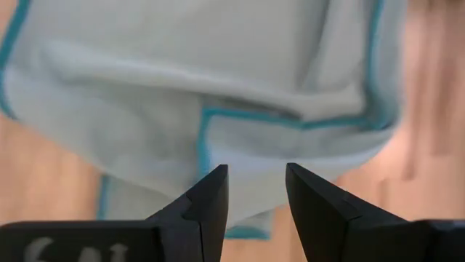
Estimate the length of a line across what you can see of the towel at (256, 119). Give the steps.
True size ≈ 31.4 cm
Edge pixels: (17, 119), (397, 119)
Apparent size = 397 - 17 = 380 px
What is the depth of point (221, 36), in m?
0.185
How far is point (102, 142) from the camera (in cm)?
16.8
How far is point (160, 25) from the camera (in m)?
0.173
